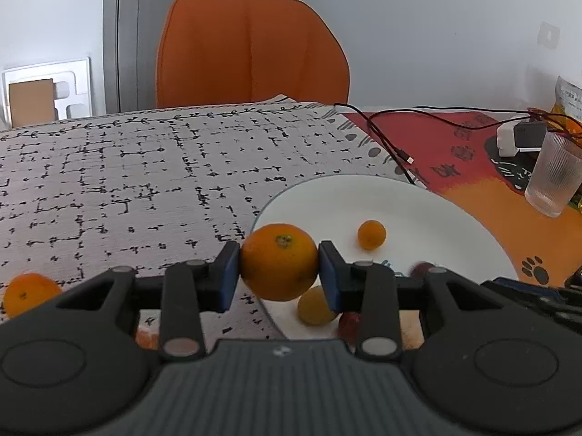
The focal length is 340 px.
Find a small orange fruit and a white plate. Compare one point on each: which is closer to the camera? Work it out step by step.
Small orange fruit: pixel (371, 235), depth: about 25.1 cm
White plate: pixel (420, 210), depth: about 28.1 cm
Compare the depths: 25.1 < 28.1
Closer to the camera: small orange fruit
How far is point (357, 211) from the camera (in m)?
0.282
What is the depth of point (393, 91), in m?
1.045
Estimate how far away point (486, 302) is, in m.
0.073
